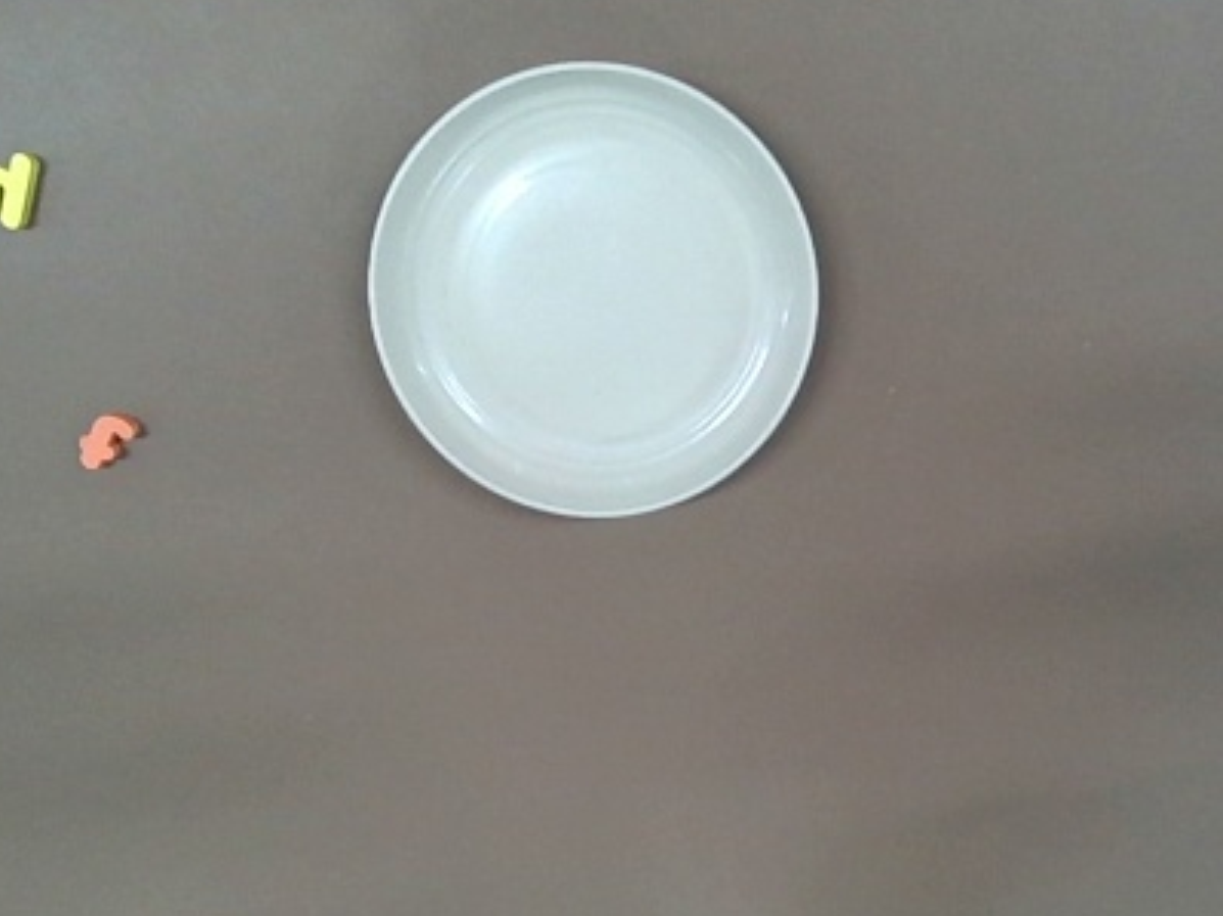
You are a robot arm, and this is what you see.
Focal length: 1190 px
Operator: the beige plate how wide
Give it in mm.
Robot: My estimate is 199 mm.
Operator: Depth of the beige plate from the viewer (mm)?
Robot: I'd say 542 mm.
